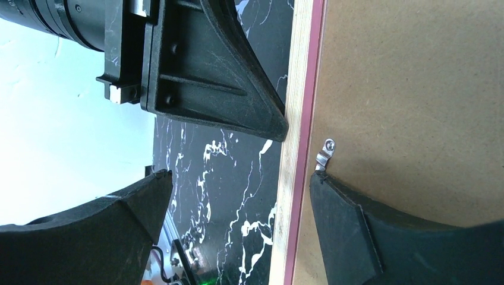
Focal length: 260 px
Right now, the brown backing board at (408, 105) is 0.09 m from the gripper tips.
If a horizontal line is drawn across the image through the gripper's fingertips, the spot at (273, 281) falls below it.
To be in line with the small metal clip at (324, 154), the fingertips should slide 0.05 m to the right.
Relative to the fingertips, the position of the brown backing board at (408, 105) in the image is higher.
